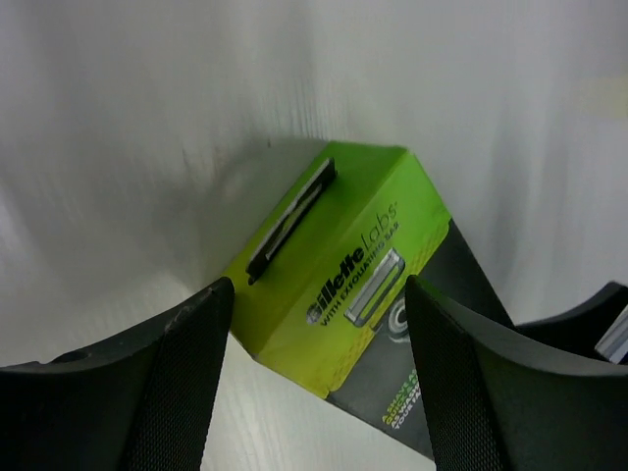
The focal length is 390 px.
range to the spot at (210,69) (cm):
14.7
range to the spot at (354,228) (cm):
14.1
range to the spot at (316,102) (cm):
17.8
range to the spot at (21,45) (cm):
11.5
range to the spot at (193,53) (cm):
14.2
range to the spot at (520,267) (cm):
33.9
